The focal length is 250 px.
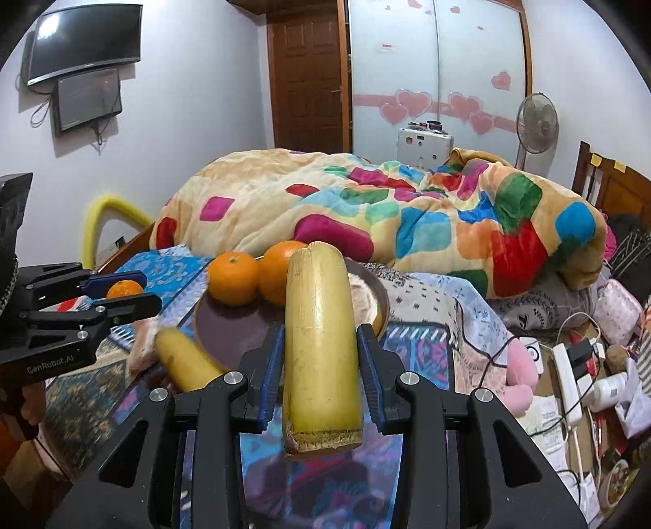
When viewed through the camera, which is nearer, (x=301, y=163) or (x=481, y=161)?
(x=481, y=161)

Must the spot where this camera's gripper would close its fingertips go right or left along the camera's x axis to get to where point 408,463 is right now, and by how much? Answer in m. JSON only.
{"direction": "right", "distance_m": 0.021}

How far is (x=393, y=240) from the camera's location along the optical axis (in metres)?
0.480

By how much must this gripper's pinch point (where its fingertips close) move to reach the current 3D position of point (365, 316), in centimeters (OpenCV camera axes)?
(3.7, 0.2, 7.2)

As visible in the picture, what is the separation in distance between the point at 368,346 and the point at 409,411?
36 millimetres

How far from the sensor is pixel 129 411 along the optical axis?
15.2cm

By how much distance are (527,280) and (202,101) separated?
215.3 centimetres

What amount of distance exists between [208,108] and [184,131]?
1.138 feet

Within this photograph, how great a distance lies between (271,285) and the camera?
0.754ft

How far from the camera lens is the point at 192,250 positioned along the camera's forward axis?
0.593m

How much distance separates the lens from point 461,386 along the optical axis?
175 millimetres

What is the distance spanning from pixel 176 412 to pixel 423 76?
214.3 cm

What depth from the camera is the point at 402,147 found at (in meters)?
1.456

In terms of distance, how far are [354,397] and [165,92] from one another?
1873 millimetres

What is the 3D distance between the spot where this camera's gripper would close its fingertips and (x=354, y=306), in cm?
9.2

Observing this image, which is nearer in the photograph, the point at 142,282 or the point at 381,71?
the point at 142,282

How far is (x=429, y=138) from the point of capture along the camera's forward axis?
1.333 metres

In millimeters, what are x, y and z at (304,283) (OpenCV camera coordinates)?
(-7, 7, 128)

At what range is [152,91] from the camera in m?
1.001

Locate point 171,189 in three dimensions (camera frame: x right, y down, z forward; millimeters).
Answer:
(-983, -540, 1432)

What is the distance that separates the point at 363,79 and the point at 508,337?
77.23 inches

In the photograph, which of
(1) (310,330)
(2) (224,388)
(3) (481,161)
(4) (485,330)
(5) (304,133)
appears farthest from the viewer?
(5) (304,133)

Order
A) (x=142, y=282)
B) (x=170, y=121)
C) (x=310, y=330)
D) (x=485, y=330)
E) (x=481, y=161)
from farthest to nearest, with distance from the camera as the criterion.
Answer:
(x=170, y=121), (x=481, y=161), (x=485, y=330), (x=142, y=282), (x=310, y=330)

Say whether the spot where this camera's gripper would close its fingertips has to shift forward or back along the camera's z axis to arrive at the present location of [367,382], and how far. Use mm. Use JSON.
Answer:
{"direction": "back", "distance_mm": 45}

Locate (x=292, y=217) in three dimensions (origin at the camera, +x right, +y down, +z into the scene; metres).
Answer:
(-0.050, -0.103, 0.489)

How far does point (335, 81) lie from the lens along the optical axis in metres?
2.009

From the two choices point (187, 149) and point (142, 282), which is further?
point (187, 149)
